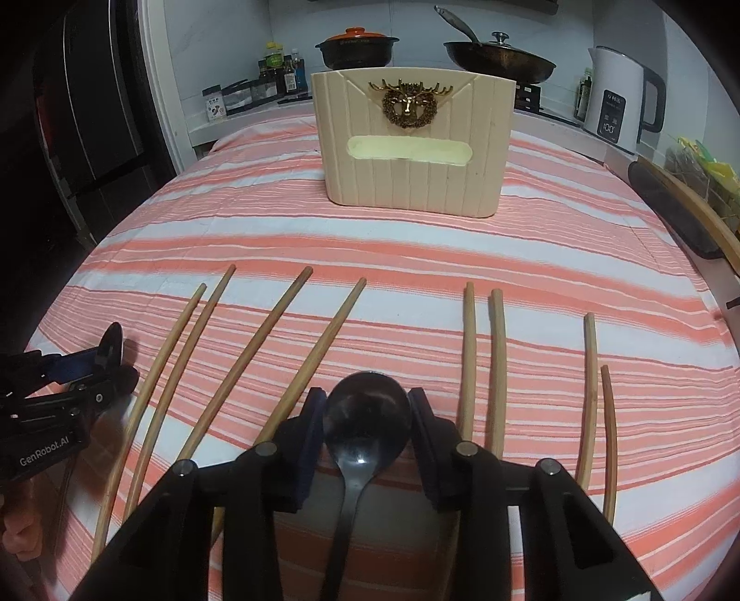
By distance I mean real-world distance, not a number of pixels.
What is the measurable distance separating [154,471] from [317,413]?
10.3 cm

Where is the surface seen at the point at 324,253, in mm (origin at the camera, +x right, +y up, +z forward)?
(-28, 47, 196)

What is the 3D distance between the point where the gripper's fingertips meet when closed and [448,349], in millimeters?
48

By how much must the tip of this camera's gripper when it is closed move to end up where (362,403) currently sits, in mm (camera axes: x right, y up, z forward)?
(-2, 6, -28)

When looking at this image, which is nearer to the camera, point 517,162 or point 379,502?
point 379,502

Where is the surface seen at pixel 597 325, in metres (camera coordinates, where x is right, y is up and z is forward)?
(0.151, -0.004, 0.139)

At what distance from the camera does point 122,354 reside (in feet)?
0.457

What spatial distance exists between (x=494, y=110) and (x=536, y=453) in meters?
0.214

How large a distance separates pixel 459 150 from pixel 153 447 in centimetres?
27.7

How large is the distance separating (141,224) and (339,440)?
1.296 feet

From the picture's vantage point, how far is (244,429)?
0.119 meters

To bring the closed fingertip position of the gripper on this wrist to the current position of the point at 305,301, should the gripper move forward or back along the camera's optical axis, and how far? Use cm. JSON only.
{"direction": "forward", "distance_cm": 3.9}

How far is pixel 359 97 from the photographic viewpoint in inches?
6.31

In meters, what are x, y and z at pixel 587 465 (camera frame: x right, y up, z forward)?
(0.106, -0.070, 0.090)

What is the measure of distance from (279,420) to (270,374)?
26 millimetres

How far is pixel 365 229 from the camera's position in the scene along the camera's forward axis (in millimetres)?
212

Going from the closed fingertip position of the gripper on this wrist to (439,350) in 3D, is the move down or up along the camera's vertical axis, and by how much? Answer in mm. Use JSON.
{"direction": "up", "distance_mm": 21}

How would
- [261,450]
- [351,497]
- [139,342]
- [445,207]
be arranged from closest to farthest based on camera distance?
[261,450] → [351,497] → [139,342] → [445,207]

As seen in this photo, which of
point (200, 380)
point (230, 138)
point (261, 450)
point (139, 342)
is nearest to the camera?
point (261, 450)

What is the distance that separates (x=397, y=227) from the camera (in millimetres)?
212

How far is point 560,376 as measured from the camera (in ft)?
0.402

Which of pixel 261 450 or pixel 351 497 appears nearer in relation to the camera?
pixel 261 450

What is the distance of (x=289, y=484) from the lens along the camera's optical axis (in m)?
0.069

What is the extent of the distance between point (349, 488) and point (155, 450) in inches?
4.24

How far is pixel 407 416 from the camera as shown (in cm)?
10.3

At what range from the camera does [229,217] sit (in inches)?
9.83

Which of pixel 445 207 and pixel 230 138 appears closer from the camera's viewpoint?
pixel 445 207
